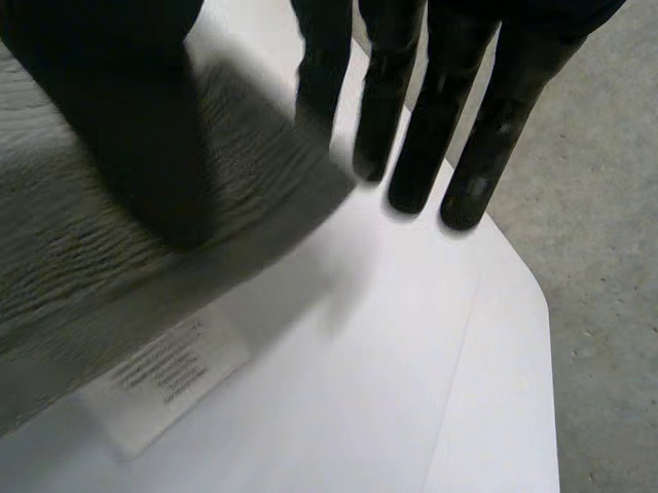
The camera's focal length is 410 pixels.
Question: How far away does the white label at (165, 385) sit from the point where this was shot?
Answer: 0.132 m.

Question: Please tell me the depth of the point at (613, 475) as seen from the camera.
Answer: 0.610 m.

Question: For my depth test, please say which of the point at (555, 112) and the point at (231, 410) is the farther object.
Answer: The point at (555, 112).

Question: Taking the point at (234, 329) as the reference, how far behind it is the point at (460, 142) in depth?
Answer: 0.366 m.

